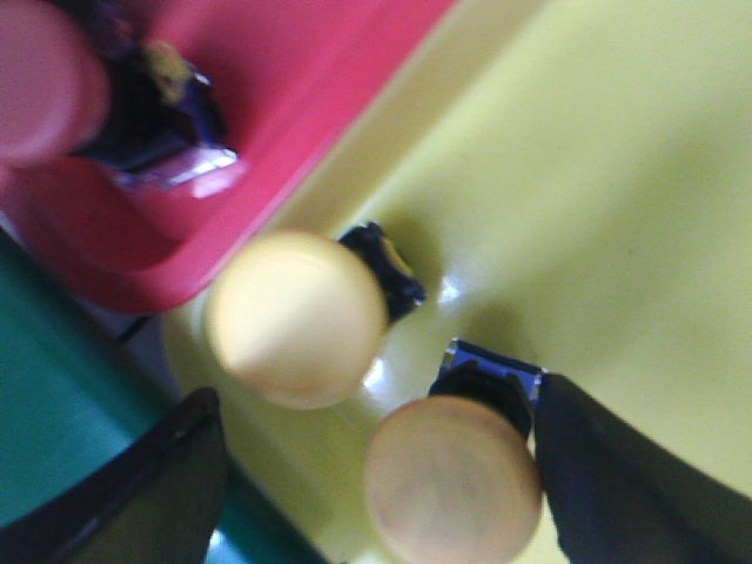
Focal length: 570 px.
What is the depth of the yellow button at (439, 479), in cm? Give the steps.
Actual span ~ 3.3 cm
Opposite edges: (364, 479), (538, 479)
Span in the image = 538 - 364 = 174 px
Distance = focal length * actual span / span in the image = 570 * 3.3 / 174 = 10.8 cm
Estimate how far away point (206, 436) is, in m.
0.102
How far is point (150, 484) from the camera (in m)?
0.082
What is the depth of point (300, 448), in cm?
17.7
